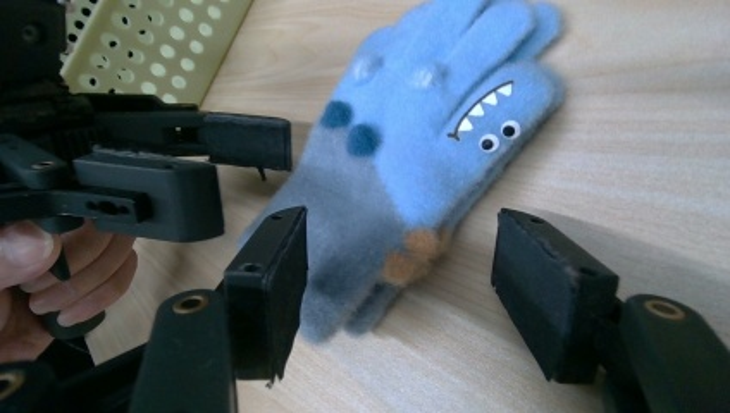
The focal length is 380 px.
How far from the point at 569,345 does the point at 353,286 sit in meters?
0.066

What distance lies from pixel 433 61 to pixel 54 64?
172mm

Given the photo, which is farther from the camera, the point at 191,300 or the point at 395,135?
the point at 395,135

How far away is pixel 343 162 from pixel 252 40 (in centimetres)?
19.0

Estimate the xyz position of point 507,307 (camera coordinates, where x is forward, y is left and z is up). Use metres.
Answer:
(0.089, -0.034, -0.024)

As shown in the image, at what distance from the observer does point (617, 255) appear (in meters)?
0.093

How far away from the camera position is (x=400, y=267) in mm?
116

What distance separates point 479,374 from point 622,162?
6.9 cm

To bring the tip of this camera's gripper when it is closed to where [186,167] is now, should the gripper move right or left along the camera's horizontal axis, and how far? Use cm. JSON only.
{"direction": "left", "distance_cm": 5.7}

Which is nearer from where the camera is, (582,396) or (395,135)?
(582,396)

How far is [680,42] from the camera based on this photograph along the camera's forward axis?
100 millimetres

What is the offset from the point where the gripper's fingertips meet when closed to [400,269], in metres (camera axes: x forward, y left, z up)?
(0.004, -0.002, -0.013)

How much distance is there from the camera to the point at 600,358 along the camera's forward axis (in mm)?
66

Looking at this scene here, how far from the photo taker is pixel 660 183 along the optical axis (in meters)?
0.093

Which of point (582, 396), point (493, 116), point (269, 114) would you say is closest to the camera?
point (582, 396)

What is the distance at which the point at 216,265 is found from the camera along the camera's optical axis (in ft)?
0.680

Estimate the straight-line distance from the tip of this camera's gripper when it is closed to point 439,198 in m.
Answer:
0.018

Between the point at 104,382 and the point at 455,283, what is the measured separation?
0.091m

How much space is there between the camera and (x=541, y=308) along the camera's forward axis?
0.073 metres

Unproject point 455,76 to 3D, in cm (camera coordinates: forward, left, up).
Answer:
(12.9, -3.1, 4.5)

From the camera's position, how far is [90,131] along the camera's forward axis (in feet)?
0.522

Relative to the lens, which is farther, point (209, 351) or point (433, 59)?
point (433, 59)

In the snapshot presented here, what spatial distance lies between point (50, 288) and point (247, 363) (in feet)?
0.497

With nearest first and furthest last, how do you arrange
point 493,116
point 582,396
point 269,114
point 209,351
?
1. point 209,351
2. point 582,396
3. point 493,116
4. point 269,114

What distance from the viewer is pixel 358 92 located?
5.83 inches

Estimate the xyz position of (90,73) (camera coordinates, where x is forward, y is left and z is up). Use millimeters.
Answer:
(236, 174, 85)

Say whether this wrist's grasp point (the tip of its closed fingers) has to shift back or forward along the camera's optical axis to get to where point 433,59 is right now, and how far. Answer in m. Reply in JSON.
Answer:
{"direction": "forward", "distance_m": 0.022}
